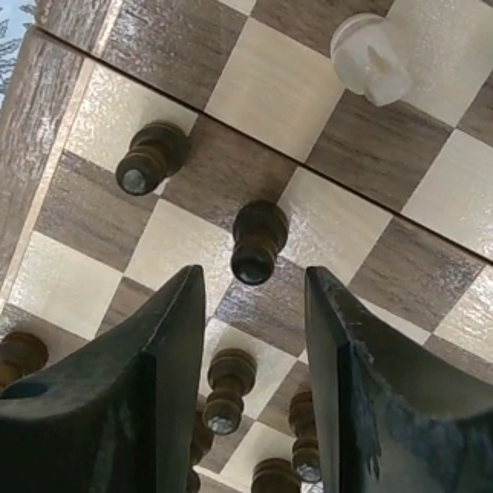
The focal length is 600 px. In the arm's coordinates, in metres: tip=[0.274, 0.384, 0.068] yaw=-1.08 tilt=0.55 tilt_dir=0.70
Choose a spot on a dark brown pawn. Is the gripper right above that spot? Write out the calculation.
Dark brown pawn: pixel (161, 146)
Going straight down, the gripper lands at: (251, 280)
Gap right in the picture ~ -0.026 m
Gap up in the picture ~ 0.031 m
Picture right, in the arm's axes = (cos(yaw), sin(yaw)) = (cos(-1.08), sin(-1.08)) = (0.471, -0.882)
Picture up, in the arm's axes = (-sin(yaw), cos(yaw)) = (0.882, 0.471)
Move = gap right * picture right + gap up * picture up = -0.026 * (0.471, -0.882) + 0.031 * (0.882, 0.471) = (0.015, 0.038) m
Target = tip + move = (0.274, 0.384) + (0.015, 0.038) = (0.289, 0.422) m
Distance to move = sqrt(0.015**2 + 0.038**2) = 0.041 m
Lined up (within 0.02 m)? 0.041 >= 0.02, so no
